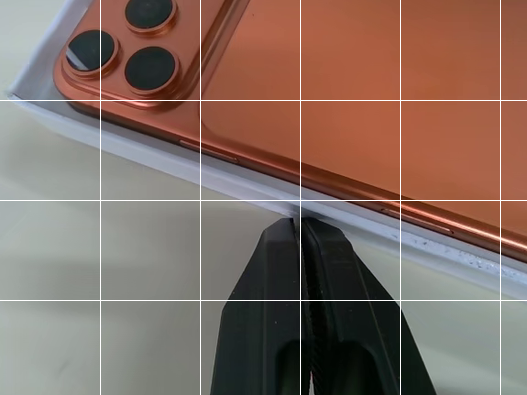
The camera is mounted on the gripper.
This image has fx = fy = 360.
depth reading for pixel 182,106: 9.1 cm.
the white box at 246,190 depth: 9.5 cm.
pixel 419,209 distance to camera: 8.1 cm.
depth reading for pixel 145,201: 10.8 cm.
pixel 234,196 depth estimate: 10.4 cm.
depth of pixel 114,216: 10.8 cm.
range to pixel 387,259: 9.8 cm.
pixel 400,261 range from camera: 9.8 cm.
